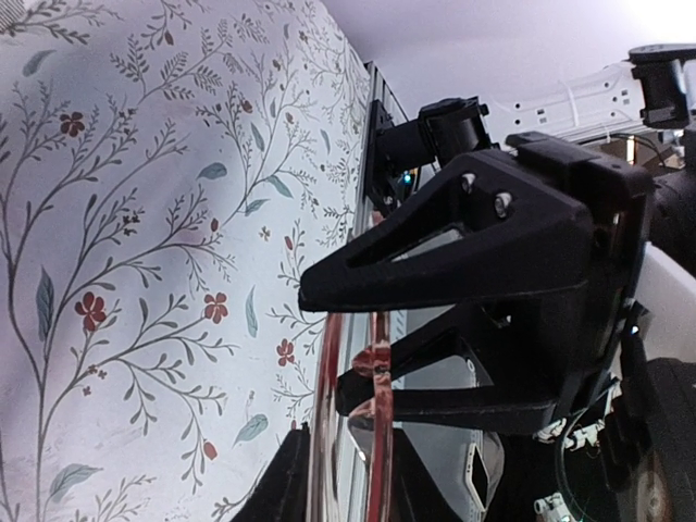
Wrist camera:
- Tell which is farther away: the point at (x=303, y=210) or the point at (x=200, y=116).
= point at (x=303, y=210)
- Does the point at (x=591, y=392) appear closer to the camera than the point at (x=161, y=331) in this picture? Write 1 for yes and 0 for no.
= 1
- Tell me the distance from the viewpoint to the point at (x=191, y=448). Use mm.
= 156
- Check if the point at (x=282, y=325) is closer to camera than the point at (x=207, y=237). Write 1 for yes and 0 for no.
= 0
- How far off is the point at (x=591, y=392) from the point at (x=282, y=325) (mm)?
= 185
